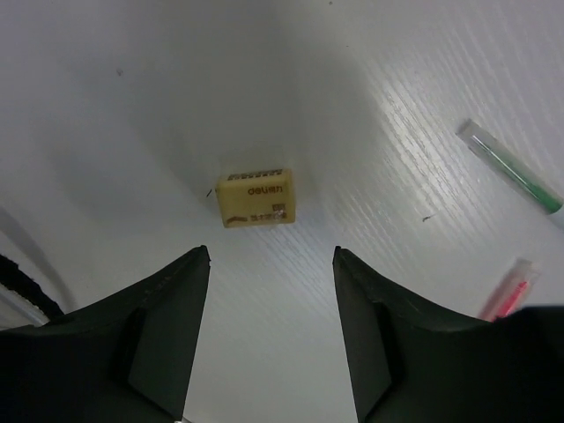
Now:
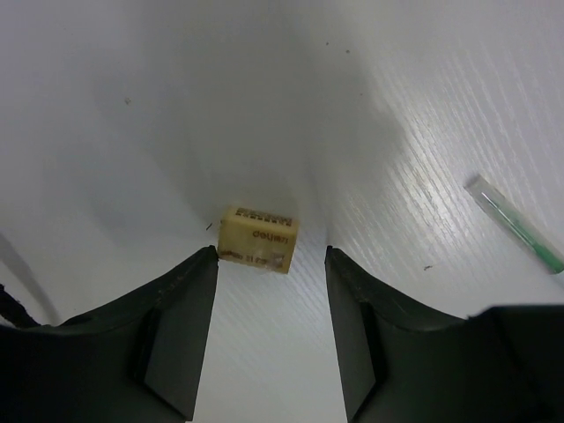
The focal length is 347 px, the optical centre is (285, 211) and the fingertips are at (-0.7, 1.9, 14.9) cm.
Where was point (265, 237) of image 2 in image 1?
[260, 192]
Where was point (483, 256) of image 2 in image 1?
[479, 202]
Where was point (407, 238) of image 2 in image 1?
[403, 190]
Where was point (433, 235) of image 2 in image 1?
[428, 185]
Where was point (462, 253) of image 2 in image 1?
[458, 201]
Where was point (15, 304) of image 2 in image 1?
[30, 282]
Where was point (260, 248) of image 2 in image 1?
[259, 205]
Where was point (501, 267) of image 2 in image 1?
[498, 212]
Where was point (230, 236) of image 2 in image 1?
[228, 203]
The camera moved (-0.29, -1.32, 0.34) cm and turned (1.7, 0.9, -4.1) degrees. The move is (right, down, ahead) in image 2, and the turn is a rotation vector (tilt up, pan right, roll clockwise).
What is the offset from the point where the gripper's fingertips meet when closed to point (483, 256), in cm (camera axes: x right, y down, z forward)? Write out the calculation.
Match in image 1: (479, 202)
Lens distortion: small
Without the rotation = (479, 202) rotated by (-1.7, -0.9, 4.1) degrees = (472, 226)
Disparity in y = 226 - 256 = -30 px
Pixels from centre = 226 - 211 = 15 px
Depth = (focal length * move down - pixels from centre * move ahead) / disparity = (347 * (-1.32) - 15 * 0.34) / (-30) = (-458.04 - 5.1) / (-30) = -463.14 / (-30) = 15.4 cm
Right of the camera = (x - centre x) * depth / focal length = (483 - 285) * 15.4 / 347 = 8.8 cm
Down from the camera = (y - centre y) * depth / focal length = (256 - 211) * 15.4 / 347 = 2.0 cm
Offset = (right, down, depth) - fingertips = (8.8, 2.0, 15.4) - (-0.7, 1.9, 14.9) = (9.5, 0.1, 0.5) cm
Between the fingers? no
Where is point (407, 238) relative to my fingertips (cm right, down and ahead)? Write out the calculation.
Match in image 1: (403, 190)
Lens distortion: small
Without the rotation = (403, 190) rotated by (-1.7, -0.9, 4.1) degrees = (398, 209)
Disparity in y = 209 - 238 = -29 px
Pixels from centre = 209 - 211 = -2 px
Depth = (focal length * move down - pixels from centre * move ahead) / disparity = (347 * (-1.32) - (-2) * 0.34) / (-29) = (-458.04 - (-0.68)) / (-29) = -457.36 / (-29) = 15.8 cm
Right of the camera = (x - centre x) * depth / focal length = (407 - 285) * 15.8 / 347 = 5.6 cm
Down from the camera = (y - centre y) * depth / focal length = (238 - 211) * 15.8 / 347 = 1.2 cm
Offset = (right, down, depth) - fingertips = (5.6, 1.2, 15.8) - (-0.7, 1.9, 14.9) = (6.3, -0.7, 0.9) cm
Between the fingers? no
